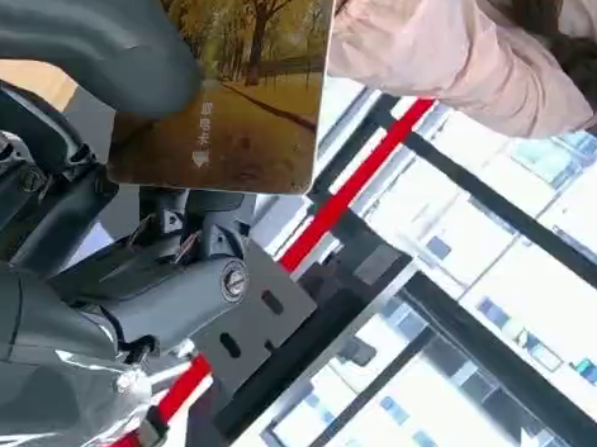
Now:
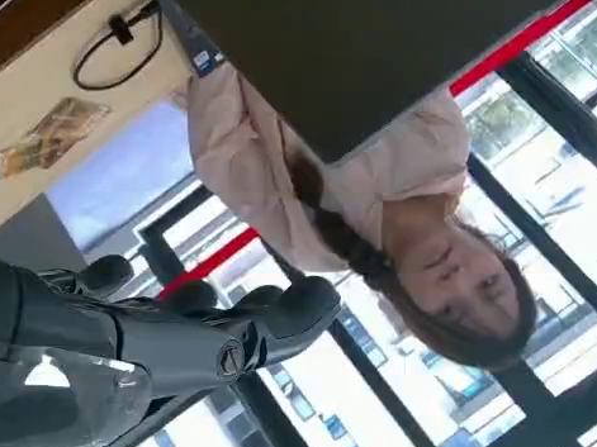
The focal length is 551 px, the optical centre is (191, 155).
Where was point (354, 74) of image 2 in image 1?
out of view
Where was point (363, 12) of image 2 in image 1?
out of view
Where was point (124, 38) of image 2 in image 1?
out of view
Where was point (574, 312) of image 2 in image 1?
out of view
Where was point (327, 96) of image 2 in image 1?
out of view
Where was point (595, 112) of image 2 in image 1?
out of view
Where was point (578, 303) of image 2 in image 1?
out of view
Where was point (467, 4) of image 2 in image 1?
out of view
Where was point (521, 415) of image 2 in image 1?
out of view
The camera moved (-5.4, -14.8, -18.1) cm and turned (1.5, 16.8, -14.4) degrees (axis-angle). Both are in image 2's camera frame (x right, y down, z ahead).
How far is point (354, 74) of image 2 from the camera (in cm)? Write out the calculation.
In image 1: out of view, so can't triangulate
Depth by eye ~ 28.9 cm
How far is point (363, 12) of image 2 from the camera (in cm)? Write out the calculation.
In image 1: out of view, so can't triangulate
Depth by eye ~ 30.7 cm
